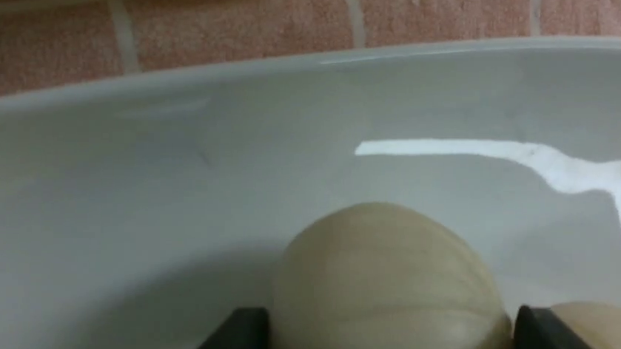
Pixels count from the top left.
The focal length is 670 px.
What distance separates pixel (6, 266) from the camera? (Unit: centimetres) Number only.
11.9
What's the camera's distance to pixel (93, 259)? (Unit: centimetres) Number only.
12.4
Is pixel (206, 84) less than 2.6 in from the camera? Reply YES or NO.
NO
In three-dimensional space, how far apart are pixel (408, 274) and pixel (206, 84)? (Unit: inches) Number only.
2.1
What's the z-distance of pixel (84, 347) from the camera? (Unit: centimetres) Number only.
12.3
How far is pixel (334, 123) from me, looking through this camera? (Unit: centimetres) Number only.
13.8
